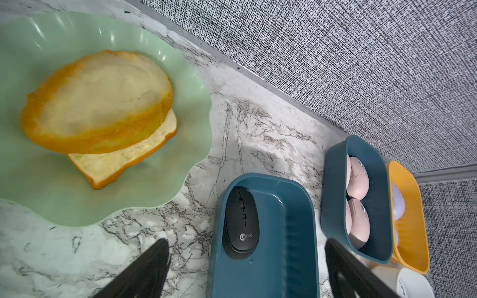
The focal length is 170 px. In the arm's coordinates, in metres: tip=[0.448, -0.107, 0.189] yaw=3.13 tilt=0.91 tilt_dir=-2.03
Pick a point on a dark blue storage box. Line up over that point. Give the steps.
Dark blue storage box: pixel (279, 272)
Spot straight below the gripper: (185, 225)
Error right in the image ≈ 0.160 m
Error up in the image ≈ -0.074 m
Image right, in the arm's axes = (cos(yaw), sin(yaw)) = (cos(3.13), sin(3.13)) = (-1.000, 0.012)
Image up, in the arm's axes = (-sin(yaw), cos(yaw)) = (-0.012, -1.000)
Move = error right × image right + error up × image up = 0.160 × (-1.000, 0.012) + (-0.074) × (-0.012, -1.000) = (-0.159, 0.076) m
Goal = tip + move = (0.448, -0.107) + (-0.159, 0.076) = (0.289, -0.031) m
Length of the move = √((-0.159)² + 0.076²) = 0.176 m
Lined up before moving (within 0.02 m)? 0.176 ≥ 0.02, so no
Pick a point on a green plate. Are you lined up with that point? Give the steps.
Green plate: pixel (53, 195)
Spot straight below the gripper: (185, 225)
Error right in the image ≈ -0.129 m
Error up in the image ≈ 0.032 m
Image right, in the arm's axes = (cos(yaw), sin(yaw)) = (cos(3.13), sin(3.13)) = (-1.000, 0.012)
Image up, in the arm's axes = (-sin(yaw), cos(yaw)) = (-0.012, -1.000)
Move = error right × image right + error up × image up = -0.129 × (-1.000, 0.012) + 0.032 × (-0.012, -1.000) = (0.129, -0.034) m
Goal = tip + move = (0.448, -0.107) + (0.129, -0.034) = (0.577, -0.141) m
Length of the move = √(0.129² + (-0.034)²) = 0.133 m
Lined up (within 0.02 m)? 0.133 ≥ 0.02, so no
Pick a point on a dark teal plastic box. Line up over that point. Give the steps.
Dark teal plastic box: pixel (376, 250)
Spot straight below the gripper: (185, 225)
Error right in the image ≈ 0.382 m
Error up in the image ≈ -0.057 m
Image right, in the arm's axes = (cos(yaw), sin(yaw)) = (cos(3.13), sin(3.13)) = (-1.000, 0.012)
Image up, in the arm's axes = (-sin(yaw), cos(yaw)) = (-0.012, -1.000)
Move = error right × image right + error up × image up = 0.382 × (-1.000, 0.012) + (-0.057) × (-0.012, -1.000) = (-0.381, 0.062) m
Goal = tip + move = (0.448, -0.107) + (-0.381, 0.062) = (0.067, -0.045) m
Length of the move = √((-0.381)² + 0.062²) = 0.386 m
Lined up before moving (within 0.02 m)? 0.386 ≥ 0.02, so no
